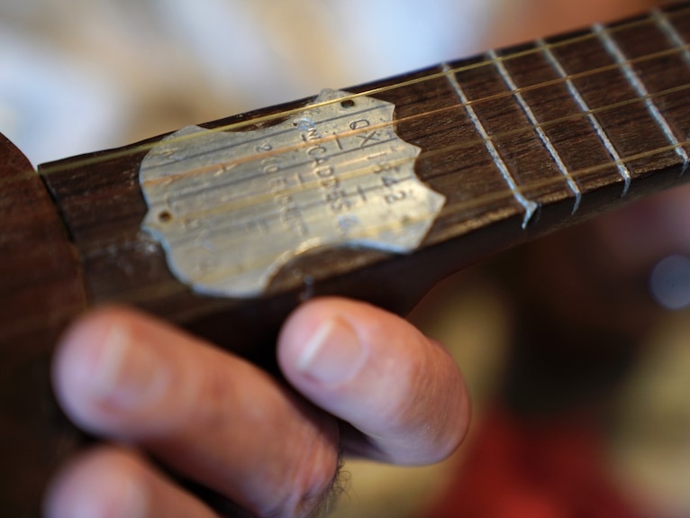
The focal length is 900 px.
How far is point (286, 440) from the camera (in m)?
0.15
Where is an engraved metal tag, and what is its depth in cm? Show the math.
Location: (283, 193)
Opposite edges: (145, 220), (413, 168)
Apparent span = sqrt((413 - 145)^2 + (220 - 168)^2) = 273 px
Real span ≈ 4.6 cm
Distance = focal length * real span / apparent span = 900 * 4.6 / 273 = 15.2 cm
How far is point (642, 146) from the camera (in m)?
0.17
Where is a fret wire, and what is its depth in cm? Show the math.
Location: (537, 126)
Opposite edges: (490, 50), (578, 207)
Apparent span = sqrt((578 - 490)^2 + (207 - 50)^2) = 180 px
Real span ≈ 3.4 cm
Distance = focal length * real span / apparent span = 900 * 3.4 / 180 = 17.0 cm
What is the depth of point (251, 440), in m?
0.15
